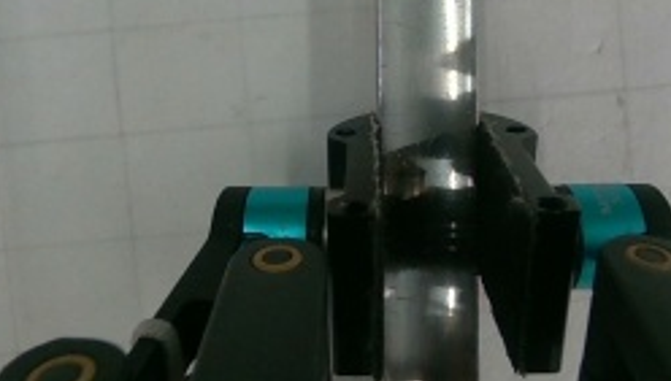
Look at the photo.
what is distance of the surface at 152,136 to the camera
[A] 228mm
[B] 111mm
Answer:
B
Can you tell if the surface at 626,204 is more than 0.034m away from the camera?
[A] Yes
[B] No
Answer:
A
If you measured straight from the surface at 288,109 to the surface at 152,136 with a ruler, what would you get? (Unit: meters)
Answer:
0.026m.
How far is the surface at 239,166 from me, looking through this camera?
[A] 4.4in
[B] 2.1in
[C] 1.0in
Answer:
A
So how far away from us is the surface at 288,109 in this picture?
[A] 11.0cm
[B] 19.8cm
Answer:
A
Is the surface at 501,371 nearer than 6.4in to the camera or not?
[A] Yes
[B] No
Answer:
A
